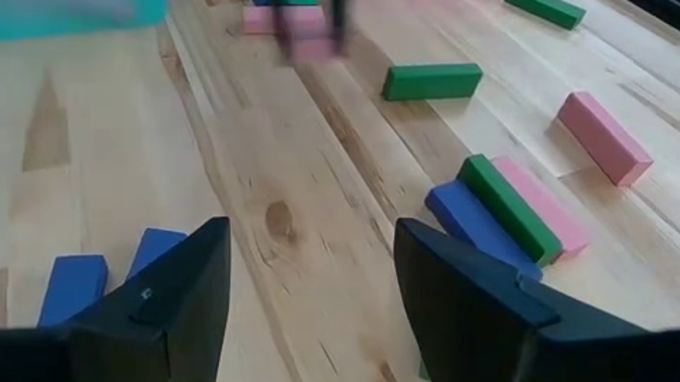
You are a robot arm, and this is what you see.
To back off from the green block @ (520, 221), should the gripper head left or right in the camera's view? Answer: left
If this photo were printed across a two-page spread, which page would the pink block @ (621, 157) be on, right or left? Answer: right
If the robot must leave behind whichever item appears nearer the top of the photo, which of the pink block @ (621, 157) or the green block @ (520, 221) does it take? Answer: the green block
